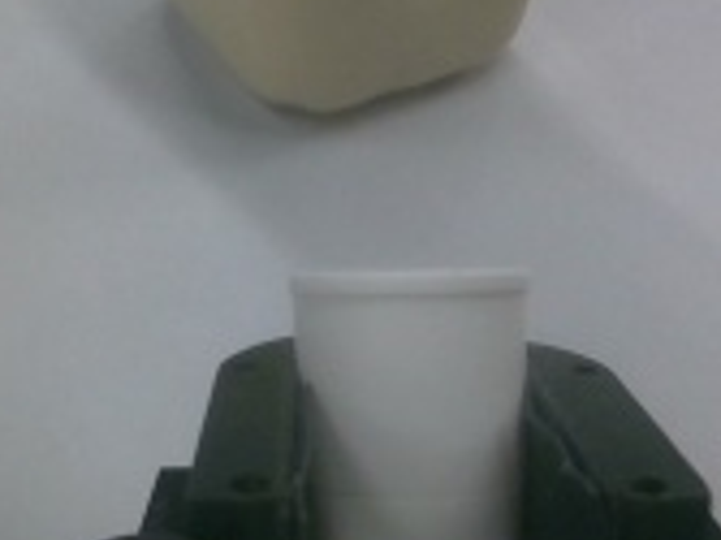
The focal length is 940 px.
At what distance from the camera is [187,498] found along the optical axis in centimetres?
7.4

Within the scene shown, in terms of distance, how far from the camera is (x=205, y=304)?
0.635 ft

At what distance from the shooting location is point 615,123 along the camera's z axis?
0.246 meters

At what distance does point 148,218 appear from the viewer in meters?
0.208

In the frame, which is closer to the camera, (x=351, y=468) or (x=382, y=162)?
(x=351, y=468)

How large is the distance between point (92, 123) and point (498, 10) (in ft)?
0.330

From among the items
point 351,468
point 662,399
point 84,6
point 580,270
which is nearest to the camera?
point 351,468

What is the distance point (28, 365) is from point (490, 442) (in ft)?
0.387

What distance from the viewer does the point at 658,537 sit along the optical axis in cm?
7.3

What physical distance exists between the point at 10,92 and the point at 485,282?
0.583 ft

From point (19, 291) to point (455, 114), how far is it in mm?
115

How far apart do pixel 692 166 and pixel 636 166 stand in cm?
1.4

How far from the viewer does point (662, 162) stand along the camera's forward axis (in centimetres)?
23.7

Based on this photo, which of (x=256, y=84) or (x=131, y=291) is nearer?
(x=131, y=291)

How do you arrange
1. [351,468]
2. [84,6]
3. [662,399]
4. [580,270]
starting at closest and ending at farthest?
[351,468]
[662,399]
[580,270]
[84,6]

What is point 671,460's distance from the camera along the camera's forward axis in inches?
3.10

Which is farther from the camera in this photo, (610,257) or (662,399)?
(610,257)

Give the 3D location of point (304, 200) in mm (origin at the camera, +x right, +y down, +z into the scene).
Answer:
(-13, -15, 216)

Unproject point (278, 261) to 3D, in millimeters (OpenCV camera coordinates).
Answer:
(-18, -2, 204)

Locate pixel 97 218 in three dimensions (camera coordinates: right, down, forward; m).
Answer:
(-0.058, -0.011, 0.206)

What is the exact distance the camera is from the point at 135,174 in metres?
0.216

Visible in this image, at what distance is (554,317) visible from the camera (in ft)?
0.660

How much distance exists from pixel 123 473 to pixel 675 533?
116mm
